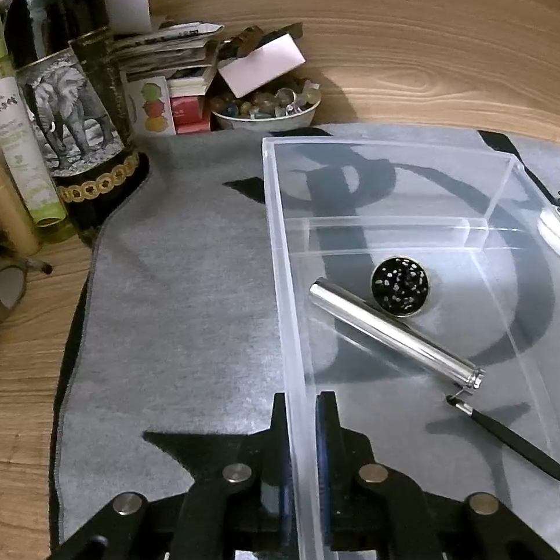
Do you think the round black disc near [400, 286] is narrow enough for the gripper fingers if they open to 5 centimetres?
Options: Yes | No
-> Yes
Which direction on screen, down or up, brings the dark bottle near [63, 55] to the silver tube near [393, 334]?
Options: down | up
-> down
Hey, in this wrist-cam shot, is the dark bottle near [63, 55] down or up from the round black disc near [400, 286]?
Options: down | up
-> up
